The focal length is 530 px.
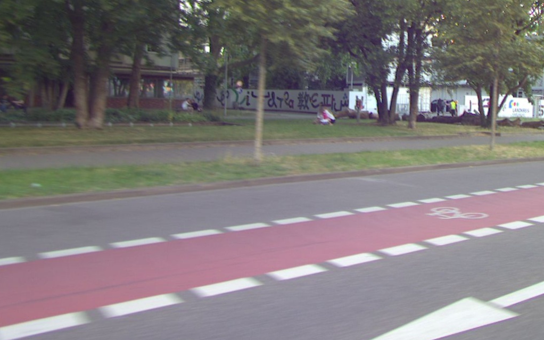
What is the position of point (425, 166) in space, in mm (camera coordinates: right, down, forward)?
(3848, -58, 12987)

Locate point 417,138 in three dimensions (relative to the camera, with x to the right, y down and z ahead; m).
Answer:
(5.70, -1.15, 20.29)

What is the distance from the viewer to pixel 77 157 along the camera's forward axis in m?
13.4

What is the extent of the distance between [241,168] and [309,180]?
4.79ft

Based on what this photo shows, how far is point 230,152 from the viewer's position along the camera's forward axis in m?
14.8

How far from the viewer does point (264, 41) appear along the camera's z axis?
1312cm

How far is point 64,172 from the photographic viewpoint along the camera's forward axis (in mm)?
11095

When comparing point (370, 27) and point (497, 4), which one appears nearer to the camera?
point (497, 4)

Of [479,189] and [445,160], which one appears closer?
[479,189]

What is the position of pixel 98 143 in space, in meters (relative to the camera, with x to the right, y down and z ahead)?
(-4.51, -0.69, 14.63)

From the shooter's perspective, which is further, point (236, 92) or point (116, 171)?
point (236, 92)

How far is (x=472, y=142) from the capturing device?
1888cm

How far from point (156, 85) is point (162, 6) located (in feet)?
119

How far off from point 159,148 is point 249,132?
3908 millimetres

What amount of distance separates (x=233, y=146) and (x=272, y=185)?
19.5 feet

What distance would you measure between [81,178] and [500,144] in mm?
14133

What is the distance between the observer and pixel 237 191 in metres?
9.80

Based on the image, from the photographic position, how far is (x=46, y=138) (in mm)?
15043

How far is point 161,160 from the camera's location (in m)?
12.8

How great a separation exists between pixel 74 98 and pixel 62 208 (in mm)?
9929

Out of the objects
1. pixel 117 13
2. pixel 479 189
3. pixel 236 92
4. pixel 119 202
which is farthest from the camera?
pixel 236 92

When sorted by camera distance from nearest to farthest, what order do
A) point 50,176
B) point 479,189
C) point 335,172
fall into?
1. point 479,189
2. point 50,176
3. point 335,172

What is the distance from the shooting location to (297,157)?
1393cm
